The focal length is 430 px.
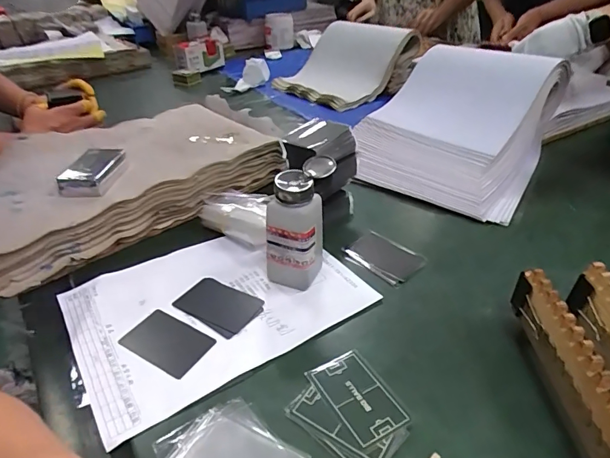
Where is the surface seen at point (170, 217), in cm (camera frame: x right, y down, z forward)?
(-18.4, -1.6, 58.6)

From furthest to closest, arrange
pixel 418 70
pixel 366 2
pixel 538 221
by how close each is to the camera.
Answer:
pixel 366 2, pixel 418 70, pixel 538 221

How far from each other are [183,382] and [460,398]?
246 mm

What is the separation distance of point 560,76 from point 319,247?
1.793 feet

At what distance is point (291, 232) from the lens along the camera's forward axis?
1.461ft

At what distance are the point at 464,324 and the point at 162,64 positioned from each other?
3.939 feet

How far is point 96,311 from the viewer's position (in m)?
0.456

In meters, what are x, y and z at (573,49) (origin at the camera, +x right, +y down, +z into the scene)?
(0.484, -0.324, 0.776)

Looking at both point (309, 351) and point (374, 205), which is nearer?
point (309, 351)

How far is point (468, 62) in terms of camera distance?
32.48 inches

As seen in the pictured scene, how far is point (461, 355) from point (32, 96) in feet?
2.846

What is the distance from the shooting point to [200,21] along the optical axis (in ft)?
5.032

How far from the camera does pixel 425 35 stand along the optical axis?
1474 mm

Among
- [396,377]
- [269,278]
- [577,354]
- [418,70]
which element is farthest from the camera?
[418,70]

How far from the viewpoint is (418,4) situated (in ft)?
5.286

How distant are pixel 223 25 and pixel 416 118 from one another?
1.210m

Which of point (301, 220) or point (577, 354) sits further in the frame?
point (301, 220)

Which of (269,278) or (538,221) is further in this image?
(538,221)

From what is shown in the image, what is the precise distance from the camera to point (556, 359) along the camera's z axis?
1.179ft

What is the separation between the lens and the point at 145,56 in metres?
1.321

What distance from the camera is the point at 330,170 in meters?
0.450

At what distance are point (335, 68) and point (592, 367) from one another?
3.453ft

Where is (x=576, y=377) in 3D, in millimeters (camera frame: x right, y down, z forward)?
(211, 116, 334)
